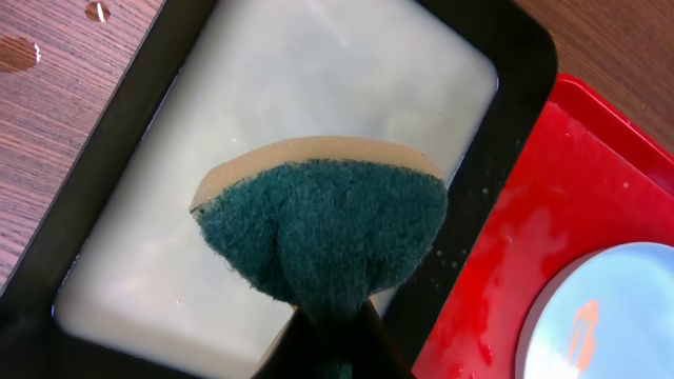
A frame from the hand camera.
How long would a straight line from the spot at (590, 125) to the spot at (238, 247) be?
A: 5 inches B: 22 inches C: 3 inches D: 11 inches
D
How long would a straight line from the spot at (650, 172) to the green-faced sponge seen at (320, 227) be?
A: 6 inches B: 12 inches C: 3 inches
B
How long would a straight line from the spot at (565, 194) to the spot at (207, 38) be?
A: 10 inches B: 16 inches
A
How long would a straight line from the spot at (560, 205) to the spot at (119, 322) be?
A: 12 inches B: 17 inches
A
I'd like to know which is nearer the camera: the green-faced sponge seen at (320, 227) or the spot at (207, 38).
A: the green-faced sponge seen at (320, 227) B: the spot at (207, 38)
A
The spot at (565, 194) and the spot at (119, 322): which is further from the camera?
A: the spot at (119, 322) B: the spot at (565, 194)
B
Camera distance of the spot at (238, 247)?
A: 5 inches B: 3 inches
B
